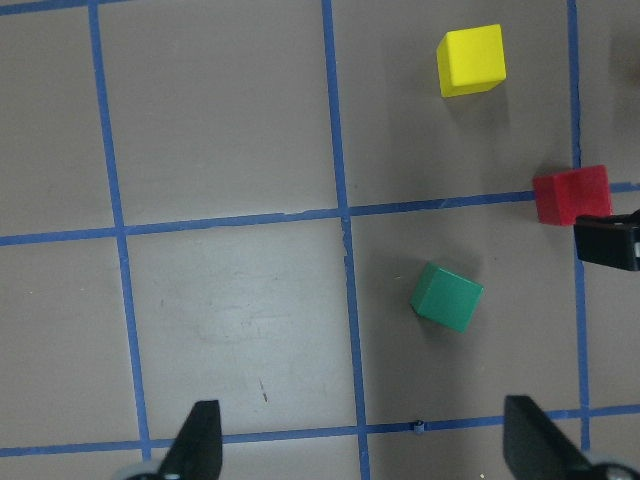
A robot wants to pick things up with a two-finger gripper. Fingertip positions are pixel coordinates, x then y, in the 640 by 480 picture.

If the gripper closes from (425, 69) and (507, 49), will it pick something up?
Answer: Yes

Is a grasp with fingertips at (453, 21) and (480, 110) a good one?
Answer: Yes

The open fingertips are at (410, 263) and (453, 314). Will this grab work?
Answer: No

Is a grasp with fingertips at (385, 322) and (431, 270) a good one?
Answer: No

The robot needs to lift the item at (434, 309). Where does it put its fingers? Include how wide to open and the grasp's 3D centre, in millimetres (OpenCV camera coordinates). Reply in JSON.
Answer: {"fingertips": [[431, 328], [457, 260]], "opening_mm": 76, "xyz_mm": [125, 54, 475]}

